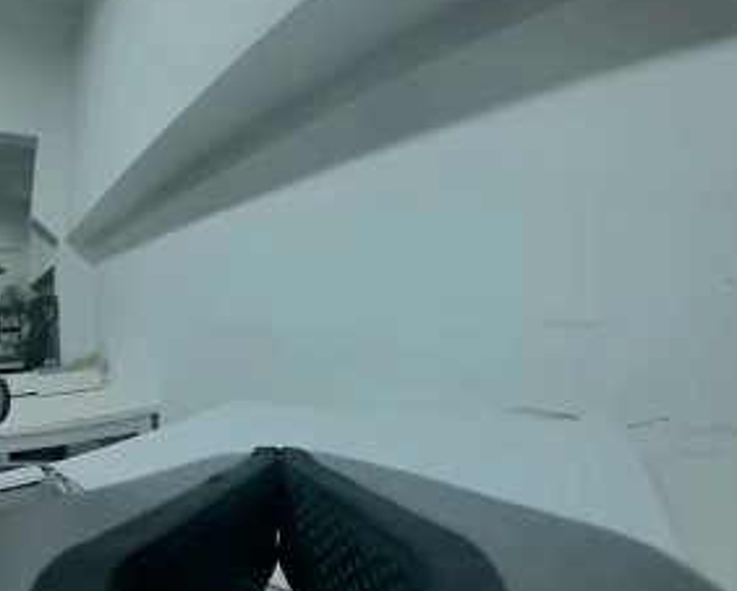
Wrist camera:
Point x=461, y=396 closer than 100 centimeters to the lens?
Yes
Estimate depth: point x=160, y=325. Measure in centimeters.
Roughly 113.6 centimeters
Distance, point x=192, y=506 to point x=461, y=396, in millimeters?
Roughly 453 millimeters
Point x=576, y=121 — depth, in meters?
Roughly 0.382 meters
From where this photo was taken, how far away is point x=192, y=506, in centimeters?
Roughly 7.6 centimeters
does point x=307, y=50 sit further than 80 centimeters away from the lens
No
